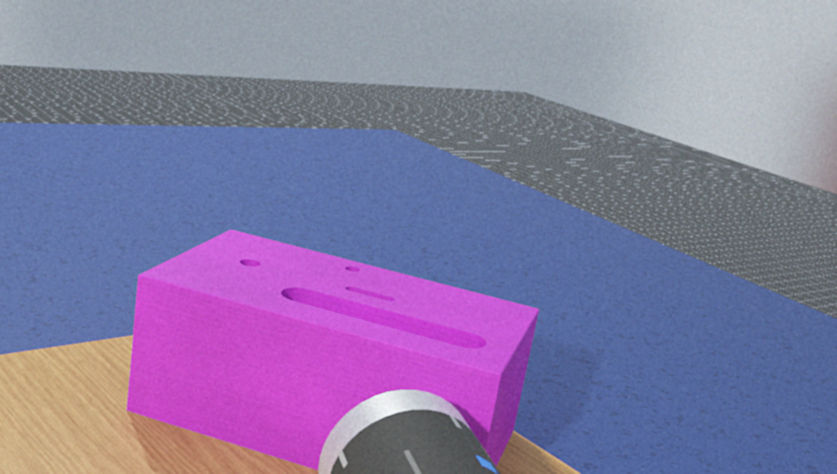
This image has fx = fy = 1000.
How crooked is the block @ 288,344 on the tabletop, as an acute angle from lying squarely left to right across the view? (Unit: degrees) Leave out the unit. 17
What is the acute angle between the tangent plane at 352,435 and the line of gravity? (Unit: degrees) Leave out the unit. 39
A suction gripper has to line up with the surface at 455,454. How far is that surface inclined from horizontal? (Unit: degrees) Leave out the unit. 5
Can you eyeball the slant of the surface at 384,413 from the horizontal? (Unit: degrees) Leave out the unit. 24
